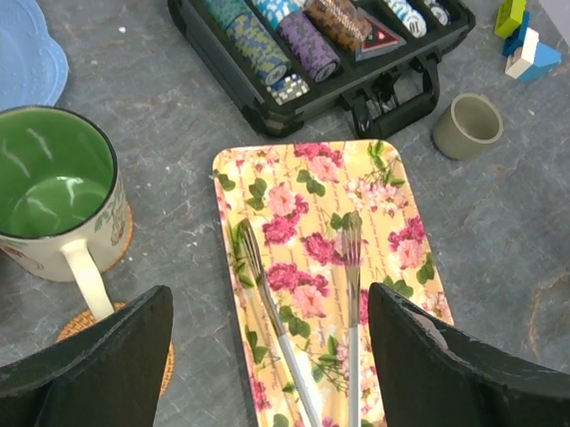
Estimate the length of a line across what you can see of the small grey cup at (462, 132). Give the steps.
Actual size: about 7.8 cm
Endpoints: (442, 153), (492, 103)
Size in the image = sqrt((492 - 442)^2 + (153 - 103)^2) = 71 px
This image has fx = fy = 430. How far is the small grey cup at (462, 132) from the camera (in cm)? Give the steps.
Depth = focal length * actual size / size in the image = 430 * 7.8 / 71 = 47.2 cm
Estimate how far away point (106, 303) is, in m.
0.297
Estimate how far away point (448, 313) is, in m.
0.435
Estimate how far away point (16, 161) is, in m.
0.330
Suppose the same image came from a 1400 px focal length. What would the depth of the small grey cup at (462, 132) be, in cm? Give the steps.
Depth = focal length * actual size / size in the image = 1400 * 7.8 / 71 = 153.8 cm
